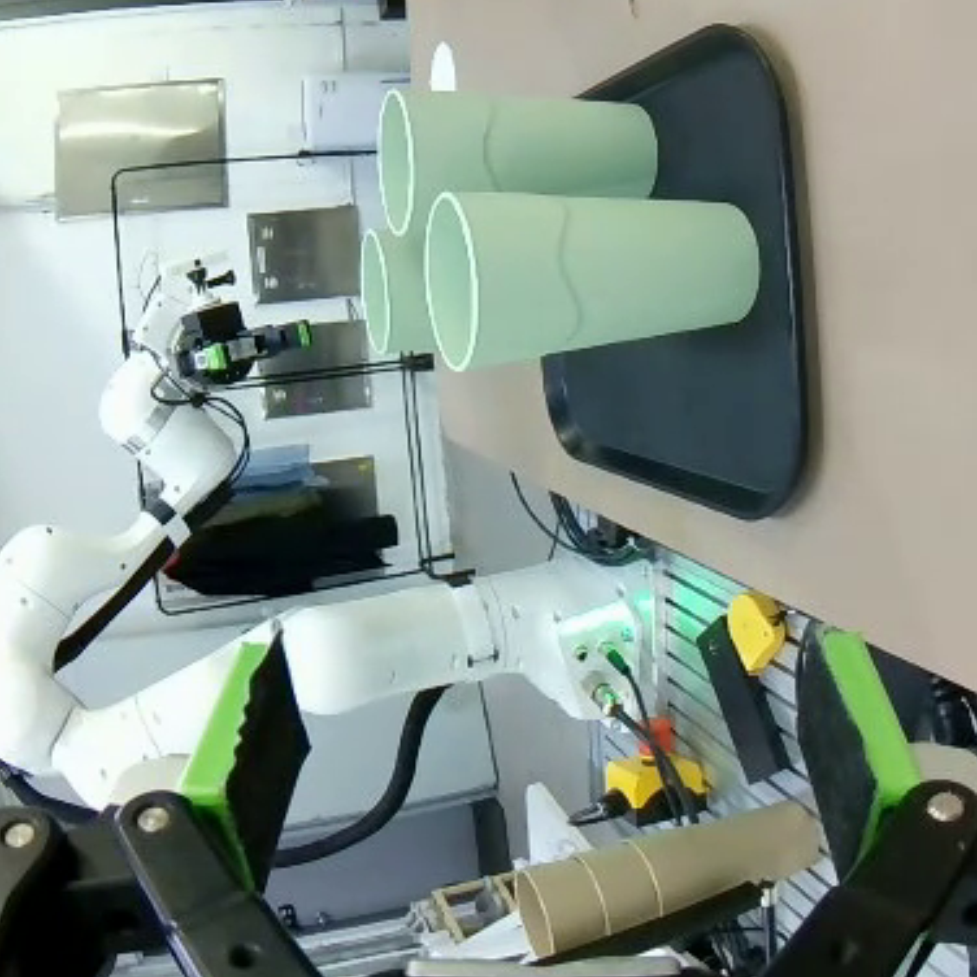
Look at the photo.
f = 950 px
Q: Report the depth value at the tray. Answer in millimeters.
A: 560 millimetres
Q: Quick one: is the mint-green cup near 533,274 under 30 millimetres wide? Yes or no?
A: no
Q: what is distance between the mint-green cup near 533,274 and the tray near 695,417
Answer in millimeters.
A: 180 millimetres
